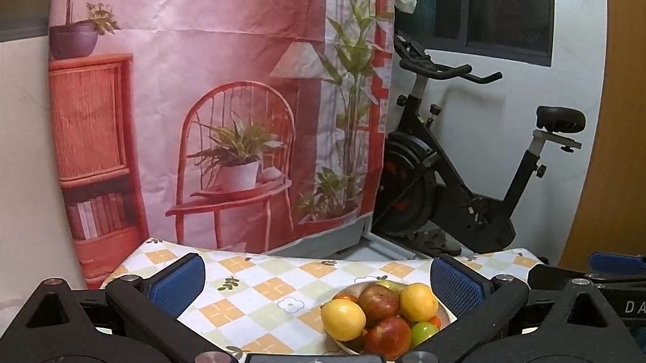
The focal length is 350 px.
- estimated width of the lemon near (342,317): 56 millimeters.
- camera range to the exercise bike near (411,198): 1582 millimeters.
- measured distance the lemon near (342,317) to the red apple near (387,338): 65 millimeters.
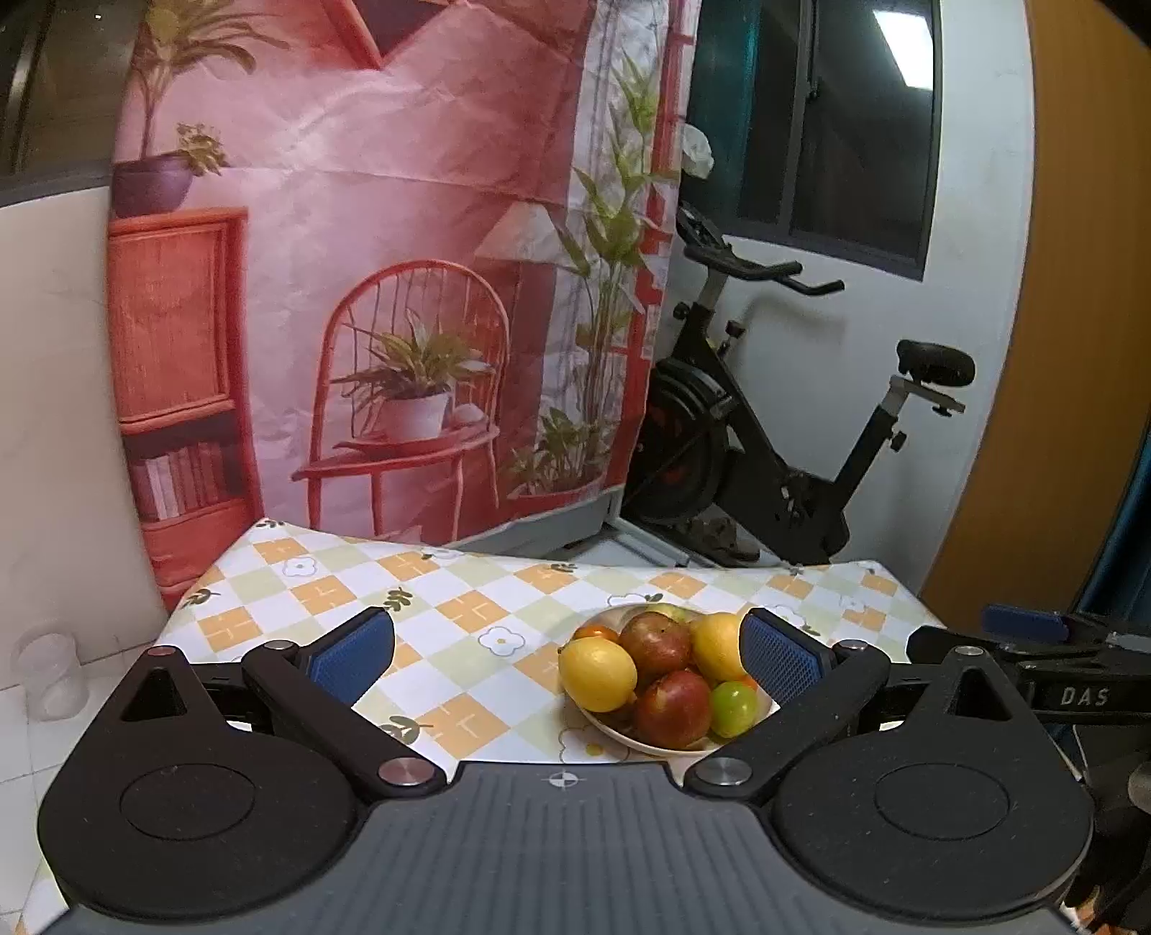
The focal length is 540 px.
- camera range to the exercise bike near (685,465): 1539 millimeters.
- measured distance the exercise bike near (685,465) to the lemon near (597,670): 1216 millimeters.
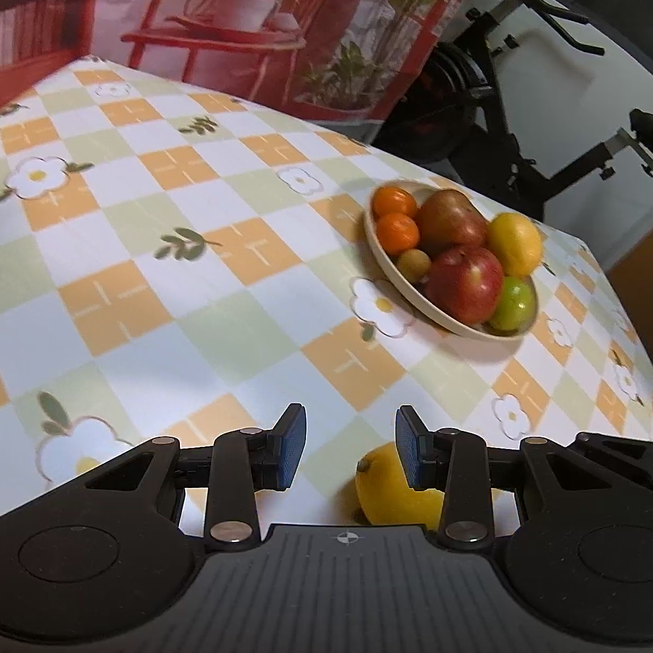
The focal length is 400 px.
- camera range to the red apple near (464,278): 281 millimeters.
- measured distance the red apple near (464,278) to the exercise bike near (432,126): 1224 millimeters.
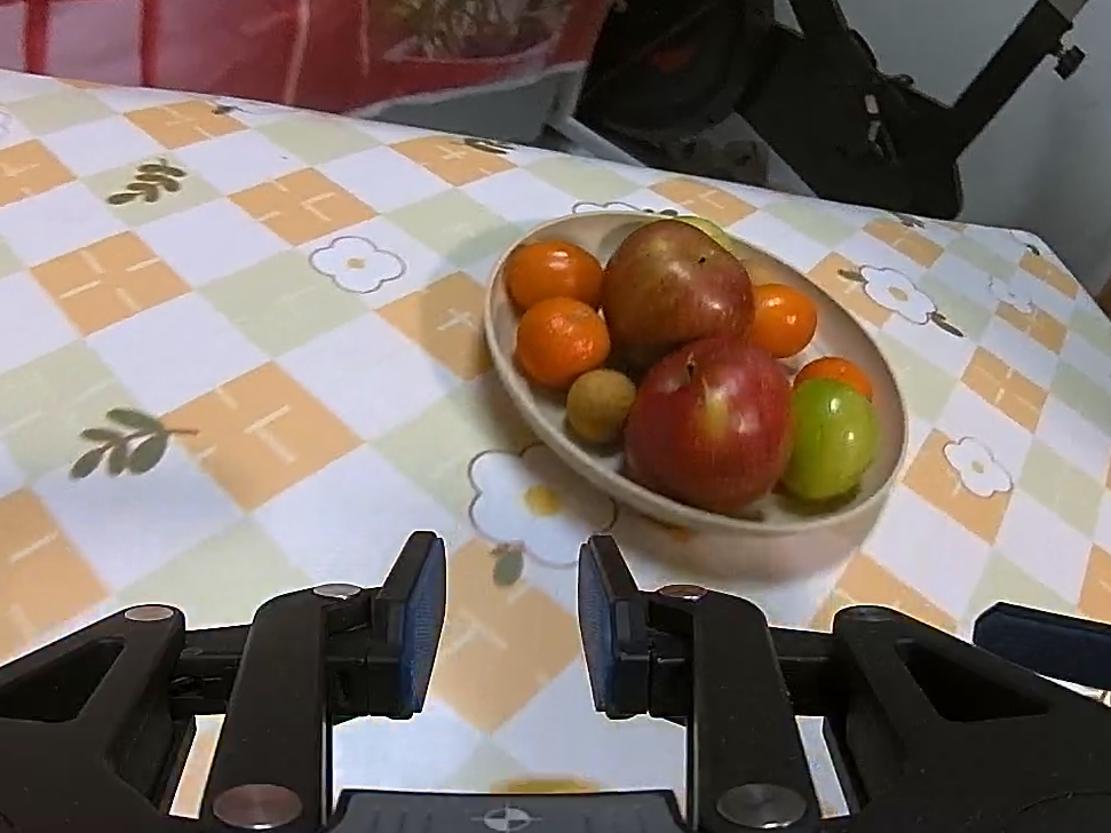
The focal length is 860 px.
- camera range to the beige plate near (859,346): 399 millimeters.
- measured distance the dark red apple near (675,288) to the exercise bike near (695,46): 1159 millimeters.
